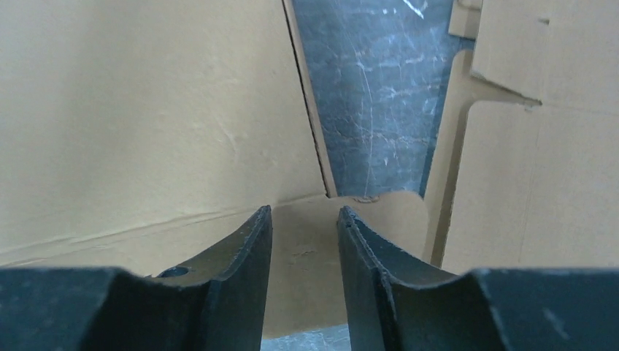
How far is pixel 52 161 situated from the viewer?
18.0 centimetres

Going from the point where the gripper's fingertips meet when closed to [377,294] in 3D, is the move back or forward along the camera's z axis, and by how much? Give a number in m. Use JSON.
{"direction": "back", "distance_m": 0.085}

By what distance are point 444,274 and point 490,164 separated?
0.157 m

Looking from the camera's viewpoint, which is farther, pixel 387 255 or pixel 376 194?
pixel 376 194

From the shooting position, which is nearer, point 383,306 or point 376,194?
point 383,306

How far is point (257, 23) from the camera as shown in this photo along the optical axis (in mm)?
178

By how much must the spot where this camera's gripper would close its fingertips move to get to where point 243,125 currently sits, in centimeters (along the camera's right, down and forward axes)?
(-3.4, -4.5, 2.3)

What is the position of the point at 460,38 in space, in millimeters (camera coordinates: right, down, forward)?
(110, -99, 225)

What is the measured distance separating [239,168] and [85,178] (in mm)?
90

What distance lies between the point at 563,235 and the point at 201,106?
0.791ft

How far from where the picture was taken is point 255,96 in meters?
0.174

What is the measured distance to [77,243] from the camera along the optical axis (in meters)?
0.175

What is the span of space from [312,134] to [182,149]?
0.072 metres

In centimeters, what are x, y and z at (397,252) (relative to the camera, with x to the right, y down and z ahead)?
(2.5, 2.2, 8.9)

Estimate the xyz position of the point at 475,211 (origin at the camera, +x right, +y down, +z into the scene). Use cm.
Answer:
(10.5, 2.2, 19.7)

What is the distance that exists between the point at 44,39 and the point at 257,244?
193 millimetres

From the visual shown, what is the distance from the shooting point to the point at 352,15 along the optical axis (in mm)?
234

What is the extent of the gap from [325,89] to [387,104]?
46mm

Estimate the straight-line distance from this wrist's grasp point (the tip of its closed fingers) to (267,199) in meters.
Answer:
0.028

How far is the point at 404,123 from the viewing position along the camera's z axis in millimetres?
224

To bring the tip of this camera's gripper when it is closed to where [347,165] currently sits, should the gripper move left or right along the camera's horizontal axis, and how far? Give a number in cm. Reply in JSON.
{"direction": "right", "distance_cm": 3.0}

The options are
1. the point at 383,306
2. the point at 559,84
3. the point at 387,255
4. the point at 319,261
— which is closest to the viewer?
the point at 383,306

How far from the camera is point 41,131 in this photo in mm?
182

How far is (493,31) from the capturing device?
0.201m

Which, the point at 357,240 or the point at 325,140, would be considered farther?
the point at 325,140

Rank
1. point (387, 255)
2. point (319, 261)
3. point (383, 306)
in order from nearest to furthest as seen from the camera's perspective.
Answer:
point (383, 306)
point (387, 255)
point (319, 261)

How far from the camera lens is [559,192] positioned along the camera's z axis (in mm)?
206
